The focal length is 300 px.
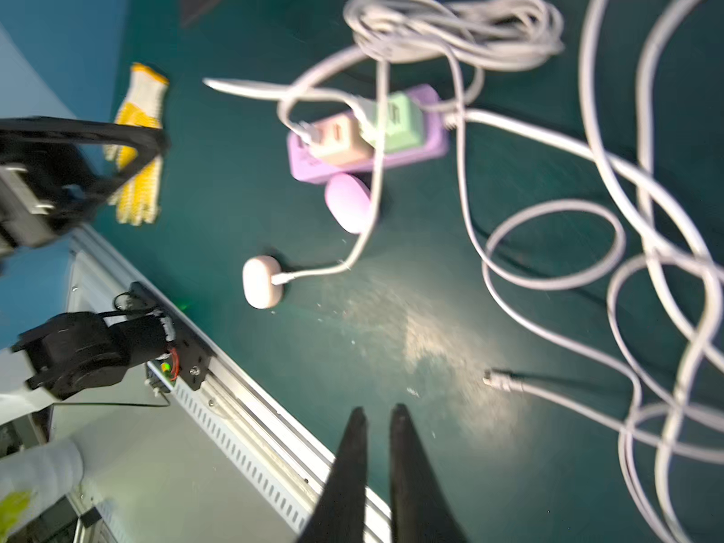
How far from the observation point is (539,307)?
0.832ft

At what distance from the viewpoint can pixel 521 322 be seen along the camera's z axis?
0.262m

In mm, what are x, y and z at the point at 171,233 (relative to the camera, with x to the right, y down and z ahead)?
(-286, -56, 469)

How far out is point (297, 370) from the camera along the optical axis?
1.264 ft

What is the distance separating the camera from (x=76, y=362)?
1.229 ft

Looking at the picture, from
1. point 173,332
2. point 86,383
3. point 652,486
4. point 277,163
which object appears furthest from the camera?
point 173,332

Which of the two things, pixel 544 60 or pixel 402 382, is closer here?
pixel 544 60

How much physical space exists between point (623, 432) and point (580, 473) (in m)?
0.049

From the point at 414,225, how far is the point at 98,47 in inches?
23.28

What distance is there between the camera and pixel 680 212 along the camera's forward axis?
0.628 feet

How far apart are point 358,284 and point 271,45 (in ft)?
0.916

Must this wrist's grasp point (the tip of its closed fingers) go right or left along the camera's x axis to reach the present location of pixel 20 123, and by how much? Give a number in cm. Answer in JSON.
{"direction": "left", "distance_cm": 19.2}

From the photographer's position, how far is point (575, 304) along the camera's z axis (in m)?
0.241

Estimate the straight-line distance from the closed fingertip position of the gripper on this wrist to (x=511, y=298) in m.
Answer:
0.210

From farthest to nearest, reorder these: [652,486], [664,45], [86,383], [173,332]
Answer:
[173,332] → [86,383] → [652,486] → [664,45]

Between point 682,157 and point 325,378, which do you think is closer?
point 682,157

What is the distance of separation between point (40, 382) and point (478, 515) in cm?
48.2

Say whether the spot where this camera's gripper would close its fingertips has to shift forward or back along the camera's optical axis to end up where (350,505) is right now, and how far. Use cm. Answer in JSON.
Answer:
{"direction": "back", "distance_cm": 2.9}

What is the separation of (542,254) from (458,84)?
0.478 ft

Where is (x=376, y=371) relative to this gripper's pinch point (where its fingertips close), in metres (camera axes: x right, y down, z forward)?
(0.013, 0.054, 0.236)

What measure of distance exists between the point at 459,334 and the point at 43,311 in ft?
2.649

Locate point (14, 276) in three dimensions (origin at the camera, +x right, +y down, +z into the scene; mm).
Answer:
(-628, 7, 579)

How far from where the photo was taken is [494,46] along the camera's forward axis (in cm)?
22.6

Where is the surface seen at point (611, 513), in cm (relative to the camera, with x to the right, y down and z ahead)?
(20.2, 18.2, 25.0)

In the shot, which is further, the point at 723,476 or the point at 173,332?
the point at 173,332

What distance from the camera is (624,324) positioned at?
0.747 feet

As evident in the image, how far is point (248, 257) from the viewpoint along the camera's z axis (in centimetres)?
40.1
